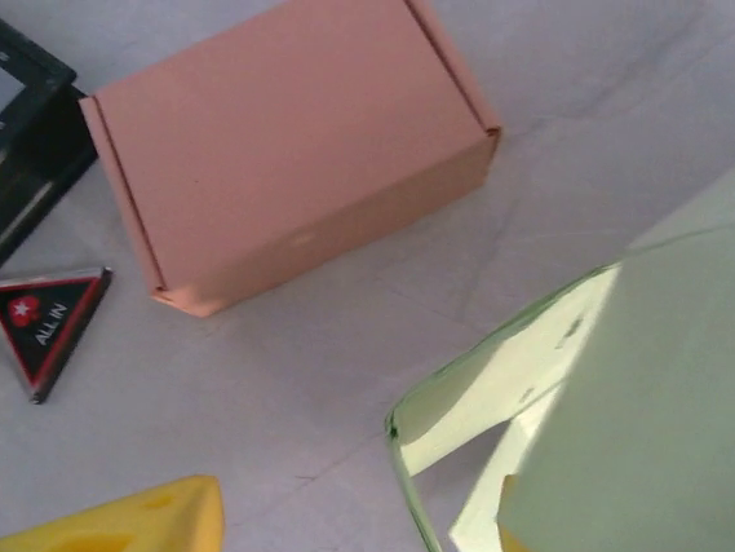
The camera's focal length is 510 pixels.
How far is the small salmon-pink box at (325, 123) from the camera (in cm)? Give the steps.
True size ≈ 15.2 cm
Opposite edges: (124, 217), (461, 60)
Apparent size = √((461 − 124)² + (217 − 60)²) = 372 px
Depth = focal length × true size ÷ apparent size = 510 × 15.2 ÷ 372 = 20.8 cm
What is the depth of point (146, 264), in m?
0.200
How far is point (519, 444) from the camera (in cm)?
20.9
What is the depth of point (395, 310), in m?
0.228
